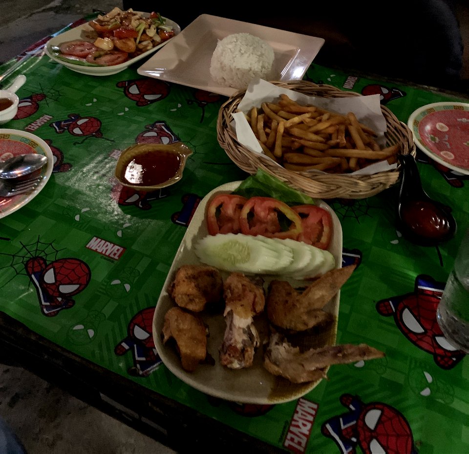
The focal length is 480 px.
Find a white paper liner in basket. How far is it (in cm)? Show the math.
Pixel: (335, 105)
Edge pixels: (238, 105), (385, 128)
Size in pixels = sqrt((385 - 238)**2 + (128 - 105)**2) = 149 px
True size ~ 19.9 cm
Depth = focal length * true size / size in pixels = 480 * 19.9 / 149 = 64.1 cm
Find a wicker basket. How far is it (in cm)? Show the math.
Pixel: (306, 178)
Edge pixels: (217, 133), (398, 167)
Size in pixels = sqrt((398 - 217)**2 + (167 - 133)**2) = 184 px
True size ~ 21.6 cm
Depth = focal length * true size / size in pixels = 480 * 21.6 / 184 = 56.3 cm
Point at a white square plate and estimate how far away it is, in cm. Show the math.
Pixel: (204, 43)
Edge pixels: (137, 70), (323, 43)
Size in pixels = sqrt((323 - 137)**2 + (70 - 43)**2) = 188 px
True size ~ 31.9 cm
Depth = focal length * true size / size in pixels = 480 * 31.9 / 188 = 81.4 cm
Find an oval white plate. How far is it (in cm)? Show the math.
Pixel: (217, 373)
Edge pixels: (211, 191), (243, 402)
Size in pixels = sqrt((243 - 211)**2 + (402 - 191)**2) = 213 px
True size ~ 19.5 cm
Depth = focal length * true size / size in pixels = 480 * 19.5 / 213 = 43.9 cm
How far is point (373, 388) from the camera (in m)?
0.460
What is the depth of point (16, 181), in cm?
58.5
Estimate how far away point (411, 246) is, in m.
0.561
